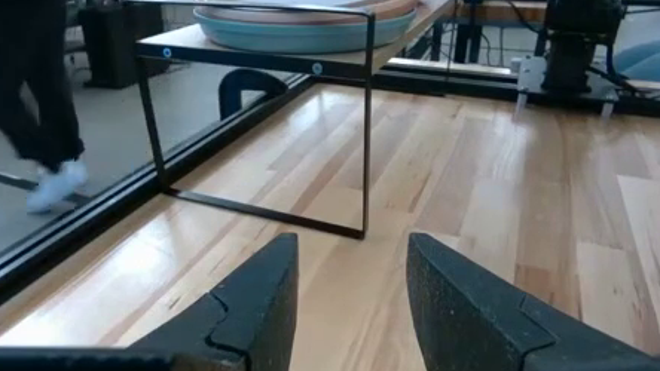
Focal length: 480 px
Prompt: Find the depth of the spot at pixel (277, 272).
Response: Around 83mm.

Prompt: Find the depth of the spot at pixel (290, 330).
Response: Around 90mm.

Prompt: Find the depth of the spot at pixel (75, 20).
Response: Around 3423mm.

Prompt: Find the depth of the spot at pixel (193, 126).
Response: Around 2865mm.

